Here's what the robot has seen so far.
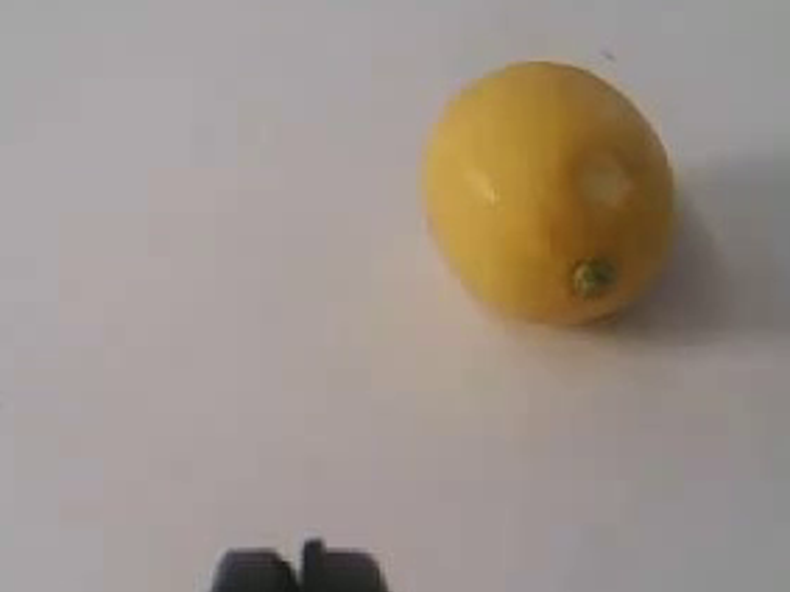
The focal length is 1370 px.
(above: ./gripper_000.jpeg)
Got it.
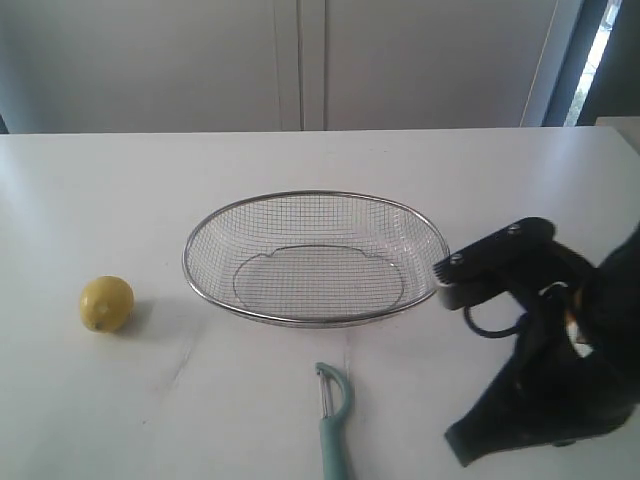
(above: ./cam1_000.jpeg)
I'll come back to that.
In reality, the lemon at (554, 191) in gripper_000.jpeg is 2.1 inches wide.
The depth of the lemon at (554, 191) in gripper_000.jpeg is 11.1 inches.
